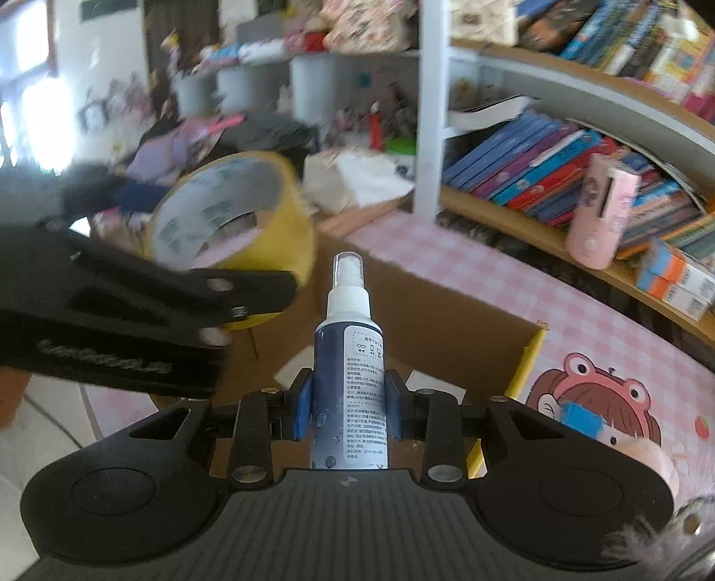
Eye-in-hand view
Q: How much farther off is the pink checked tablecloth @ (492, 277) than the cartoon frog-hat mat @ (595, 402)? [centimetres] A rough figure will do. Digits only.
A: 17
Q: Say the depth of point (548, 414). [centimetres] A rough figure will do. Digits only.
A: 28
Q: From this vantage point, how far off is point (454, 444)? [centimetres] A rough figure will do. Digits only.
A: 7
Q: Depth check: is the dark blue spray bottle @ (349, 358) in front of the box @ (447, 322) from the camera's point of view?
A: yep
